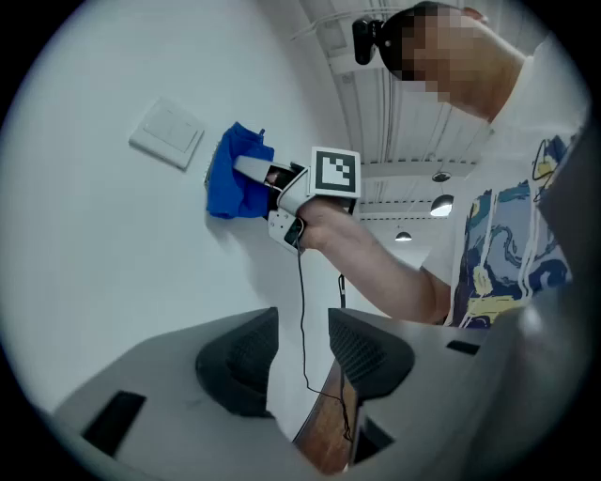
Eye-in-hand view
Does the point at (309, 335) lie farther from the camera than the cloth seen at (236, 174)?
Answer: Yep.
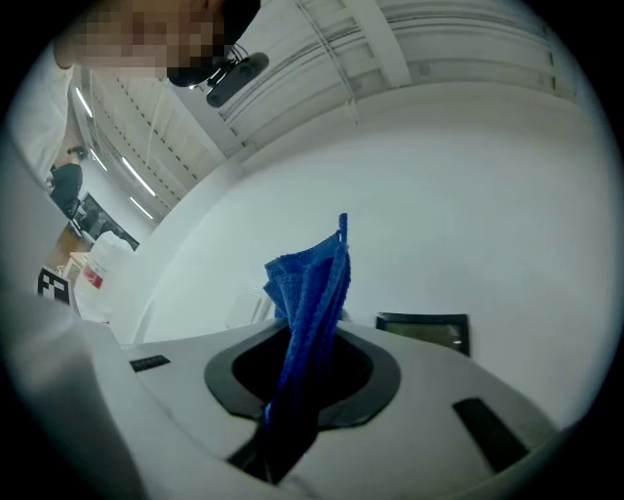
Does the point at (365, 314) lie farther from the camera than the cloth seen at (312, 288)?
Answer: Yep.
